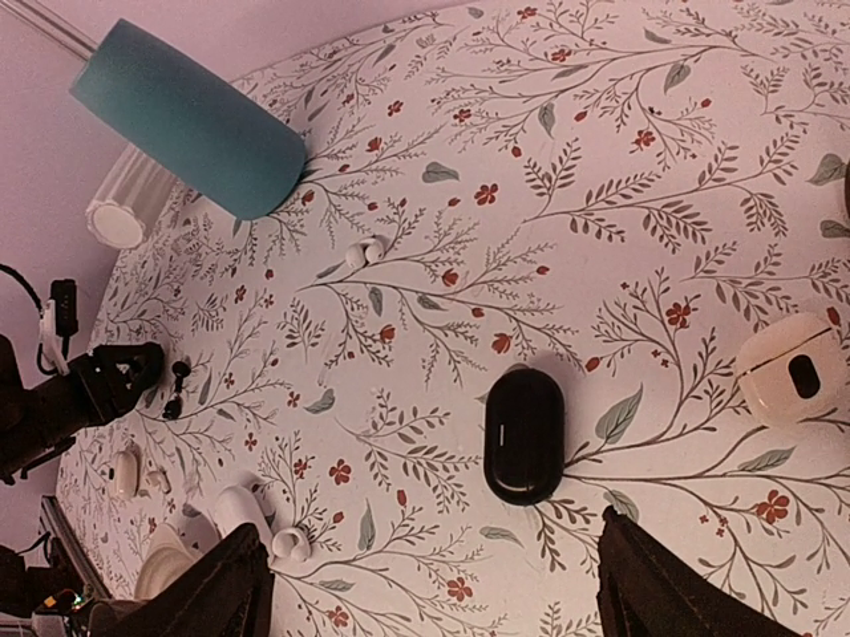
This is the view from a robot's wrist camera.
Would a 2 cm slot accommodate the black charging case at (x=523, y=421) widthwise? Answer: No.
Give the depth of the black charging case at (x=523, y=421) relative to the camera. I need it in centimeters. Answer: That's 20.4 cm.
